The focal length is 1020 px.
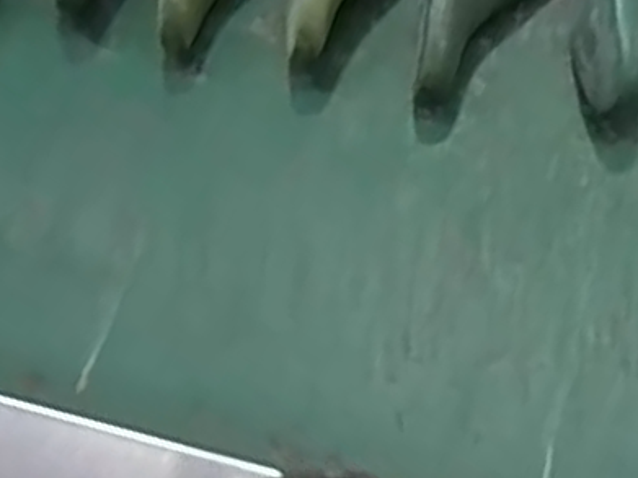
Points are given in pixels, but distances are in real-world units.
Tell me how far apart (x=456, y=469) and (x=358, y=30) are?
0.333m

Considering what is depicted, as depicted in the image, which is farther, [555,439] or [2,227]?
[2,227]

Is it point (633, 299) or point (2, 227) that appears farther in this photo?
point (2, 227)

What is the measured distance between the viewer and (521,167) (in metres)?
0.715

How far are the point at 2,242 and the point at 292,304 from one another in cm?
21.1

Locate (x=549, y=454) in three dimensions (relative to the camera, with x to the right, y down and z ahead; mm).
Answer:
(145, 134, 645)

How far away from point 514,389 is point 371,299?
4.31 inches

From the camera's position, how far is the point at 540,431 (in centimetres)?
64.9

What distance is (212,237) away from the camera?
710mm

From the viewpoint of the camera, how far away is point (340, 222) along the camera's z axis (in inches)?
27.71

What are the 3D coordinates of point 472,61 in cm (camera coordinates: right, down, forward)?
(11.6, -13.5, 75.5)

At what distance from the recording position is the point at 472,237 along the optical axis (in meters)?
0.693

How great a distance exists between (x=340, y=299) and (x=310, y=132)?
0.438 ft

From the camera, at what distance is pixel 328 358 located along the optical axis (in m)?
0.677

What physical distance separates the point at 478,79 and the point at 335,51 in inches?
4.42

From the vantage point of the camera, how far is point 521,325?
66.9 cm

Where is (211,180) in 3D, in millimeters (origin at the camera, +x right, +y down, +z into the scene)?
(-76, -43, 733)

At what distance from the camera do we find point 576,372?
0.656m

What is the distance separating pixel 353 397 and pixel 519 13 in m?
0.316

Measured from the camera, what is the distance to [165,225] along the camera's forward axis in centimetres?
71.9
